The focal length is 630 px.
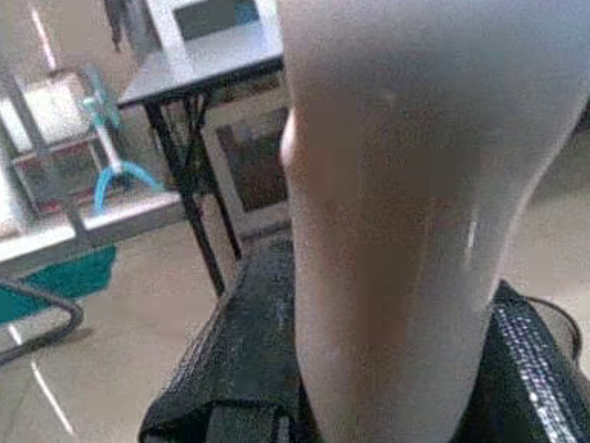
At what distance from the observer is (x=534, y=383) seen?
0.064m

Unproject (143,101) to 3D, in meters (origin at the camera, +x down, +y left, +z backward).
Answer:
(-0.213, 0.269, -1.127)

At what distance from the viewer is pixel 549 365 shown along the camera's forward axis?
66mm

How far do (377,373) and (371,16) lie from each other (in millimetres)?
33

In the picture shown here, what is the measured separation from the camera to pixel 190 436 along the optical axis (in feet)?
0.197

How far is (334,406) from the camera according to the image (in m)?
0.061

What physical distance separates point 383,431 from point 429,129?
3.0cm

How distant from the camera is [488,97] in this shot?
5.8cm

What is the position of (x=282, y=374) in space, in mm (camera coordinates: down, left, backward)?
(15, 1, -62)

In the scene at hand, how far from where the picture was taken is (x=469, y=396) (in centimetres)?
6.5

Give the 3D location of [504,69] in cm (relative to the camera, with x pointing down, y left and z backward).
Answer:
(-1.4, -1.9, -5.7)

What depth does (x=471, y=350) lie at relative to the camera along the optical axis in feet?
0.200

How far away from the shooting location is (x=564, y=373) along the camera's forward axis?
0.066m

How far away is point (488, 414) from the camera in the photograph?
6.4 cm
